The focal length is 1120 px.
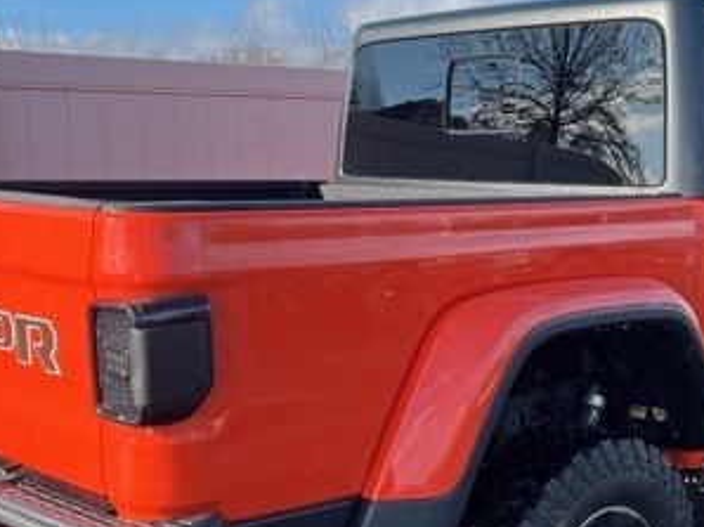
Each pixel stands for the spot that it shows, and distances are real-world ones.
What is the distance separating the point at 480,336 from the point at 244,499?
2.26ft

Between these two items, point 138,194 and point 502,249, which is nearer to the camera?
point 502,249

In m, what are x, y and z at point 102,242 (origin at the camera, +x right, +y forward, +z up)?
(-0.49, 2.29, 0.04)

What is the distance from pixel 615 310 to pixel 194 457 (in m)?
1.22

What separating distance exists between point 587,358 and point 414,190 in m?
1.19

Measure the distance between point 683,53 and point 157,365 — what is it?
199 centimetres

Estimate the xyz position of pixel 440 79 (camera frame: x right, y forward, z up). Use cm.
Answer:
(34, 429, 69)

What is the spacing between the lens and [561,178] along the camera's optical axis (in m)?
3.74

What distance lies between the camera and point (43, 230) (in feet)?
8.18

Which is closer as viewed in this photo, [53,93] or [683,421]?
[683,421]

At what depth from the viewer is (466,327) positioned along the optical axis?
267cm

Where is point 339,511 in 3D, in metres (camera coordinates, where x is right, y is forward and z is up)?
(-0.03, 2.55, -0.57)

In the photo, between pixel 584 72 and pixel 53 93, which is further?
pixel 53 93

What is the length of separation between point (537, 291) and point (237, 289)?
0.87 m

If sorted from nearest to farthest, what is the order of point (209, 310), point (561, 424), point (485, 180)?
point (209, 310)
point (561, 424)
point (485, 180)

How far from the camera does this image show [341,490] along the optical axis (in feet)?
8.35

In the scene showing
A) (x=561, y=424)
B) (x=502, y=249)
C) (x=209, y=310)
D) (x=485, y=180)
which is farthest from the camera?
(x=485, y=180)

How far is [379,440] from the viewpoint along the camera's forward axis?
259 centimetres

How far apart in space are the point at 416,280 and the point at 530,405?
0.86m

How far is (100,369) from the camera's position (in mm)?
2331

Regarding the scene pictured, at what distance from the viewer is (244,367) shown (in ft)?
7.66

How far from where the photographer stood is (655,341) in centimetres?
323

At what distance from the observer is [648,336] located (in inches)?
127
